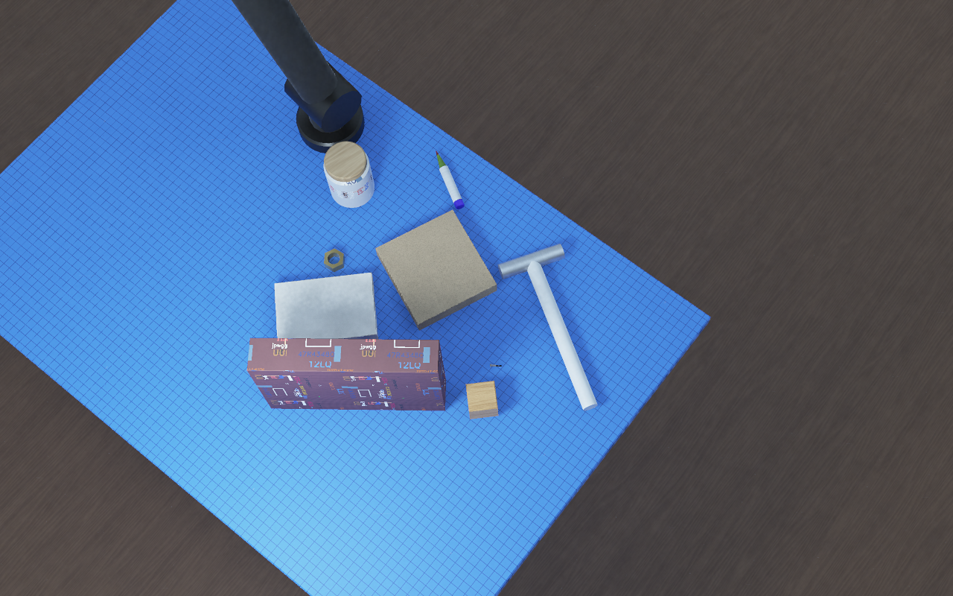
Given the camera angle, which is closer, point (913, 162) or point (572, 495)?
point (572, 495)

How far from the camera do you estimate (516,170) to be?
289.5cm

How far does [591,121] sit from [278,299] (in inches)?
43.96

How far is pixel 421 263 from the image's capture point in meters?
2.098

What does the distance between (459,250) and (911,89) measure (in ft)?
4.588

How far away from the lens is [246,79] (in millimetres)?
2271

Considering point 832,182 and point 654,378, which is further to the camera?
point 832,182

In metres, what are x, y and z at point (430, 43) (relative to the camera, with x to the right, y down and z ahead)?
(-0.110, -0.610, 3.025)

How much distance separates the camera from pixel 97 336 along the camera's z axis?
210.0 centimetres

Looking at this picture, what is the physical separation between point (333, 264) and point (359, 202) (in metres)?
0.120

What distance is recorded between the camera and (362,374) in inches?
73.37

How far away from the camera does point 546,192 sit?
2.873 metres

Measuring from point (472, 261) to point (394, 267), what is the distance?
0.129m

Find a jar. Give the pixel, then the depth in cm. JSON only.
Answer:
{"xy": [348, 174], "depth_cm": 207.1}

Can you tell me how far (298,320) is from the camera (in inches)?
81.55

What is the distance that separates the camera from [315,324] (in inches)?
81.43

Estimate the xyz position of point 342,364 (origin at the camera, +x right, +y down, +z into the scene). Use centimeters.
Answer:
(-19.8, 9.8, 185.7)

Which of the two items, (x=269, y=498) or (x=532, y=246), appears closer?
(x=269, y=498)

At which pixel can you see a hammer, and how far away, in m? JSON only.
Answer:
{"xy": [552, 314], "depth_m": 2.064}
